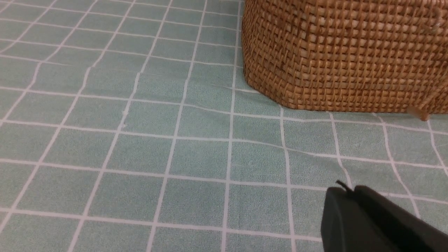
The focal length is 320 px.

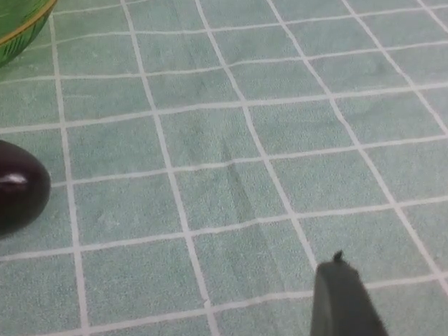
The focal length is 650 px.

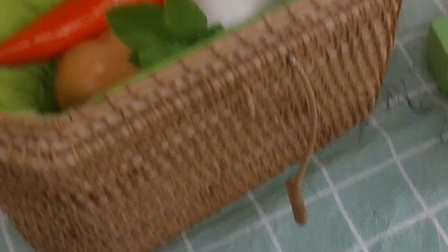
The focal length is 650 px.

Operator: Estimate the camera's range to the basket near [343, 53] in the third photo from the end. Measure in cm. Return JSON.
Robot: {"answer_cm": 26.6}
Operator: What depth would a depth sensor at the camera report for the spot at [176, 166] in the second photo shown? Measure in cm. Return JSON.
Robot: {"answer_cm": 31.6}
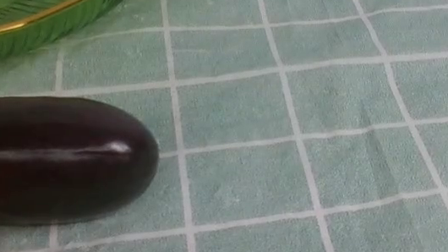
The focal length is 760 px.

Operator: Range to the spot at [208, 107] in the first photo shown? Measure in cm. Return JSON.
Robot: {"answer_cm": 30.1}
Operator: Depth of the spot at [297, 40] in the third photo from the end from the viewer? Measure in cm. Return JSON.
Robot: {"answer_cm": 40.5}
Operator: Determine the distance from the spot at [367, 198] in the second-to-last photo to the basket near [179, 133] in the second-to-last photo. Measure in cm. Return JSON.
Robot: {"answer_cm": 15.0}
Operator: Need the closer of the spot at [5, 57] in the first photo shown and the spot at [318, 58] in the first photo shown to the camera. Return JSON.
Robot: {"answer": "spot at [318, 58] in the first photo shown"}
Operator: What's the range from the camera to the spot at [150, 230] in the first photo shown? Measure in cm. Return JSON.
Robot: {"answer_cm": 21.1}
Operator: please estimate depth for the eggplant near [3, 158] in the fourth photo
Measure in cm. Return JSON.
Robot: {"answer_cm": 26.6}
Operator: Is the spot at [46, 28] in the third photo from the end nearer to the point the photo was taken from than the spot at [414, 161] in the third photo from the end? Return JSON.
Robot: {"answer": false}
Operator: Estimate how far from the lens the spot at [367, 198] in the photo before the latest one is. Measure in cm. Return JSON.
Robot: {"answer_cm": 40.8}
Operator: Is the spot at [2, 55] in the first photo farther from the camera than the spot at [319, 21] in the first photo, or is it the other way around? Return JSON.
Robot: {"answer": "spot at [2, 55] in the first photo"}
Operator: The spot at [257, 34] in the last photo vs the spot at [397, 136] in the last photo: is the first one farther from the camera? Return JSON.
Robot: {"answer": true}
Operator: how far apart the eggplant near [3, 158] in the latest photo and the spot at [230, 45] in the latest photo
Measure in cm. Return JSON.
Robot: {"answer_cm": 13.3}
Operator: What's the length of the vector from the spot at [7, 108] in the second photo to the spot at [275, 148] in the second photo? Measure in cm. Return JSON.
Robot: {"answer_cm": 14.3}
